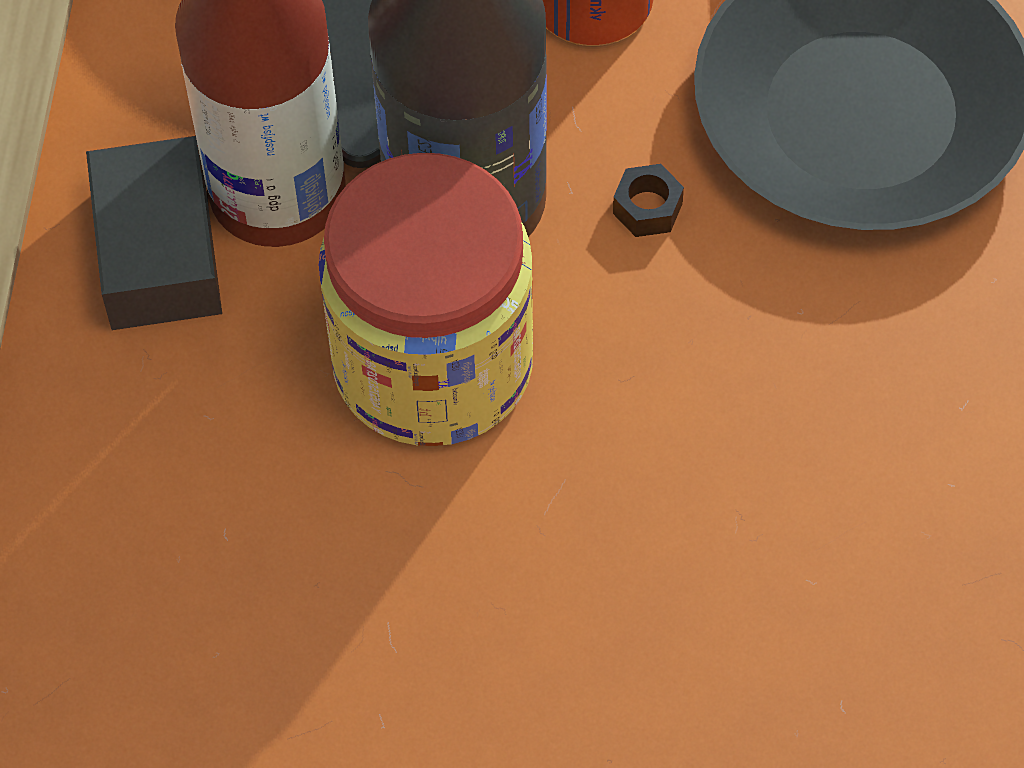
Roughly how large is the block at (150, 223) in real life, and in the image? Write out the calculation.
True span ≈ 7.5 cm
Edges: (140, 144), (164, 322)
Span in the image = √((164 − 140)² + (322 − 144)²) = 180 px
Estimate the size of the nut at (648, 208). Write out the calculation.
True span ≈ 2.9 cm
Edges: (648, 165), (648, 234)
Span in the image = 234 − 165 = 69 px
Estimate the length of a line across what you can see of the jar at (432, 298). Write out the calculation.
True span ≈ 7.9 cm
Edges: (323, 301), (531, 297)
Span in the image = √((531 − 323)² + (301 − 297)²) = 208 px
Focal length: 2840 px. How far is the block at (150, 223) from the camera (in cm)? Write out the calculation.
Depth = focal length × true span ÷ span in the image = 2840 × 7.5 ÷ 180 = 118.3 cm
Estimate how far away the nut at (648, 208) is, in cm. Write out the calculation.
Depth = focal length × true span ÷ span in the image = 2840 × 2.9 ÷ 69 = 119.4 cm
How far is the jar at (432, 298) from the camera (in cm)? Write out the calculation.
Depth = focal length × true span ÷ span in the image = 2840 × 7.9 ÷ 208 = 107.9 cm
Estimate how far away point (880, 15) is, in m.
1.222
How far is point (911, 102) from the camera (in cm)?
120.5
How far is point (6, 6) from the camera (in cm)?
123.1
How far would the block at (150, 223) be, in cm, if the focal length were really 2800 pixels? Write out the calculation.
Depth = focal length × true span ÷ span in the image = 2800 × 7.5 ÷ 180 = 116.7 cm
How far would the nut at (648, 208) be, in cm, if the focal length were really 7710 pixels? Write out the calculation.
Depth = focal length × true span ÷ span in the image = 7710 × 2.9 ÷ 69 = 324.0 cm
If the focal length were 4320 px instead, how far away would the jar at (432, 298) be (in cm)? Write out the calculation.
Depth = focal length × true span ÷ span in the image = 4320 × 7.9 ÷ 208 = 164.1 cm
